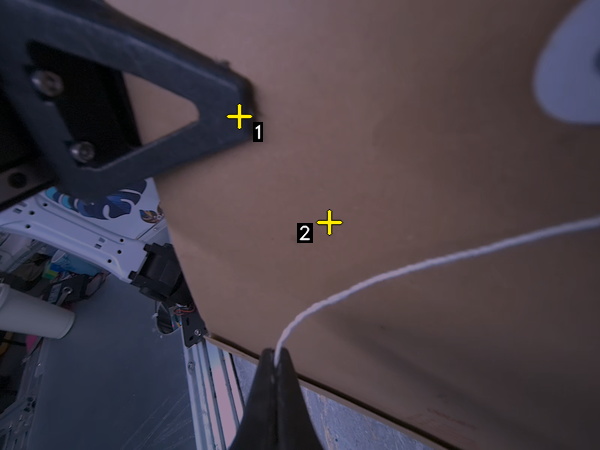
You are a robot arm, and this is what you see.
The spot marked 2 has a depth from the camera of 3 inches.
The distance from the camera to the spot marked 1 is 3 inches.
